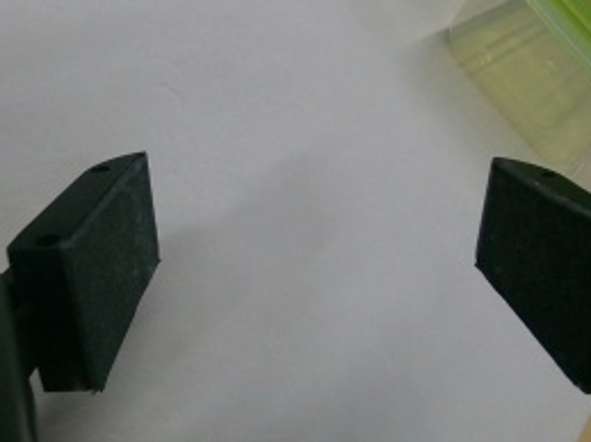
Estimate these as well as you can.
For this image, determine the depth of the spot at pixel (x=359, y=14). Approx. 0.207 m.
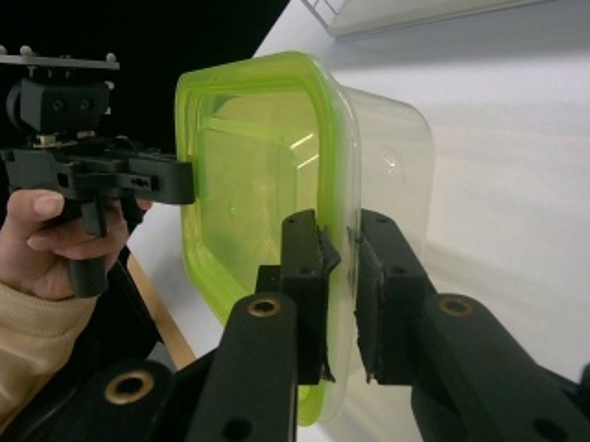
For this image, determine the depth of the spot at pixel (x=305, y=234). Approx. 0.092 m.
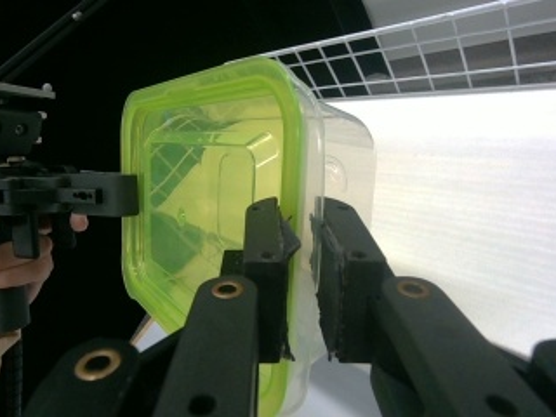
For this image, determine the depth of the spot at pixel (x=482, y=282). Approx. 0.347 m.
